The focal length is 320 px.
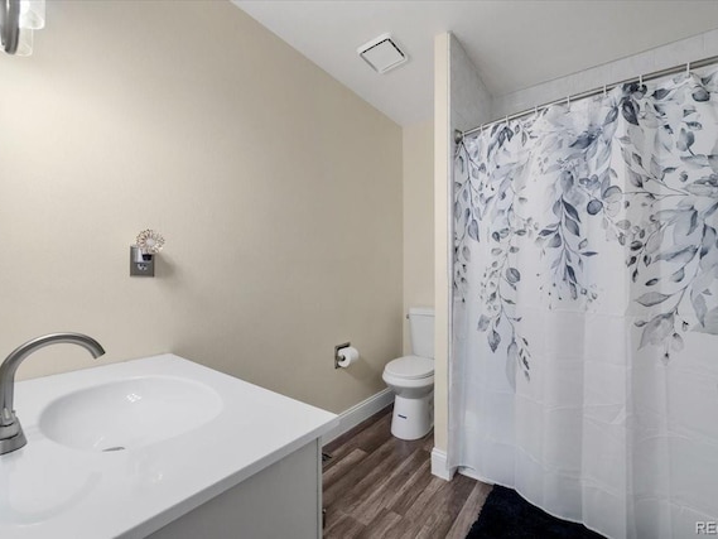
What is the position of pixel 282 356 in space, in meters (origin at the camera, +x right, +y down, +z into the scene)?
(-0.40, 0.46, 1.71)

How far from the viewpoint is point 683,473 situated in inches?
41.8

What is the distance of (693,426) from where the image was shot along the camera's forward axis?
1.04m

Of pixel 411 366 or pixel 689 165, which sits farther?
pixel 411 366

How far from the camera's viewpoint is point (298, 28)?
164cm

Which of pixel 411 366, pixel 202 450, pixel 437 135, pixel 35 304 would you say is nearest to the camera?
pixel 202 450

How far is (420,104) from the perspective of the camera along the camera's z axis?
7.49ft

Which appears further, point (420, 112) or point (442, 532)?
point (420, 112)

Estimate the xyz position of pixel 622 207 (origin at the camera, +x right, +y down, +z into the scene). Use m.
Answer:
(0.99, -0.23, 1.15)

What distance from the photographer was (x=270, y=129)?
5.45ft

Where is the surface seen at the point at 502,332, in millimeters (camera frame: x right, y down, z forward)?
(680, 297, 1471)

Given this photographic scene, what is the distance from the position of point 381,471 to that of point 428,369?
0.62 m

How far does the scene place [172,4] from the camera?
132 centimetres

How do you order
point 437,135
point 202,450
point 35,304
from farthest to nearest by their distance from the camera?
1. point 437,135
2. point 35,304
3. point 202,450

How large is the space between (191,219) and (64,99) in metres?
0.51

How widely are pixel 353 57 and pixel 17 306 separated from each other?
6.04 feet

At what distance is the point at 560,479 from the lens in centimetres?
129

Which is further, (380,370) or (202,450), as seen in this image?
(380,370)

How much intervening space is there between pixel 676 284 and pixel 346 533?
1.56m

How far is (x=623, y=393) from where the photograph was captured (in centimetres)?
115

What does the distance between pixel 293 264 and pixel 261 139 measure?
25.6 inches

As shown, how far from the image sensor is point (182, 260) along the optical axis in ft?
4.40

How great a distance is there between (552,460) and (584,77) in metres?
2.14
